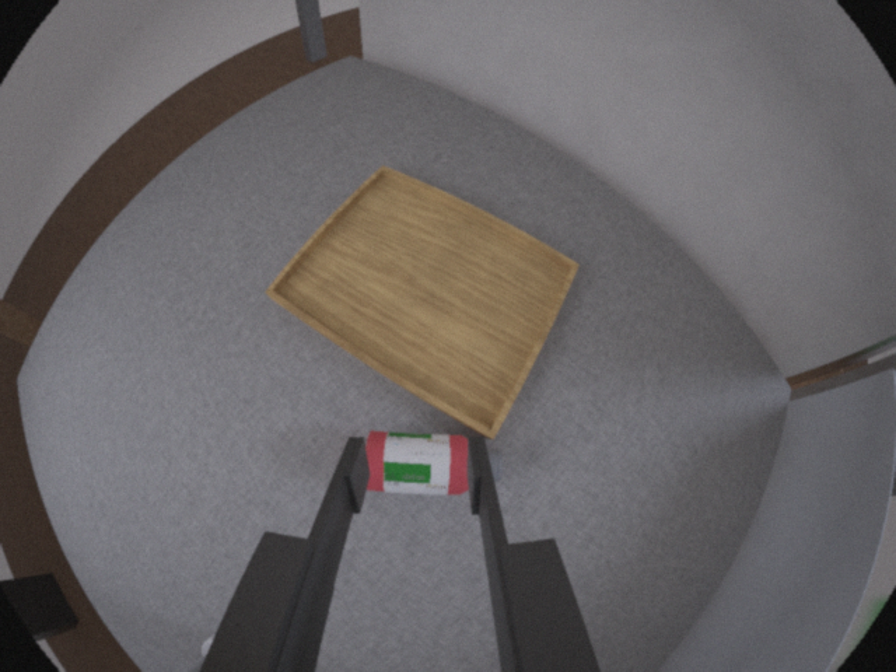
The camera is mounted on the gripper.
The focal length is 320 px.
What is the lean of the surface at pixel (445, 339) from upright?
90°
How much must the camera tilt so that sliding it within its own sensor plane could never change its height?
19°
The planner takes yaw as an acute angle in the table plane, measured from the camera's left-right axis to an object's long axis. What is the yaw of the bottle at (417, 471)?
2°
